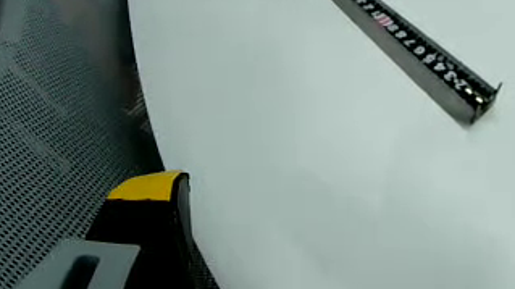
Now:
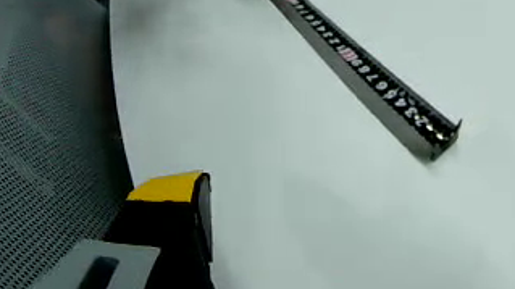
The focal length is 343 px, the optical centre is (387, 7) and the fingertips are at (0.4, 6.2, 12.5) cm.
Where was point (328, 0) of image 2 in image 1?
out of view
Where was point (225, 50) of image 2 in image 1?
[251, 16]
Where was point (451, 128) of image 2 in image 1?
[490, 91]
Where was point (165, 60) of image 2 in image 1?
[190, 28]
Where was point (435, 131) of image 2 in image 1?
[474, 94]
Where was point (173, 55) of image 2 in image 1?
[199, 23]
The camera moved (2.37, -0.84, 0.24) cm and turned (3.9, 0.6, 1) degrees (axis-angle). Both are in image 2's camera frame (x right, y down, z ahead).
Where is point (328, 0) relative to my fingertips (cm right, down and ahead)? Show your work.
In image 1: out of view, so can't triangulate
Depth ≈ 31.0 cm
Right of the camera = (x − centre x) × depth / focal length = (328 − 387) × 31.0 / 343 = -5.3 cm
Down from the camera = (y − centre y) × depth / focal length = (0 − 7) × 31.0 / 343 = -0.6 cm
Offset = (right, down, depth) − fingertips = (-5.3, -0.6, 31.0) − (0.4, 6.2, 12.5) = (-5.7, -6.8, 18.5) cm
Would closing now pinch that exact spot? no
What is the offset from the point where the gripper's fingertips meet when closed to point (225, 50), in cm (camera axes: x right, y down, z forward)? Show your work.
In image 1: (251, 16)
Lens distortion: too large to triangulate
Depth ≈ 26.3 cm
Right of the camera ≈ -13.7 cm
Down from the camera ≈ 3.6 cm
Offset = (right, down, depth) − fingertips = (-13.7, 3.6, 26.3) − (0.4, 6.2, 12.5) = (-14.1, -2.6, 13.8) cm
Would closing now pinch that exact spot? no
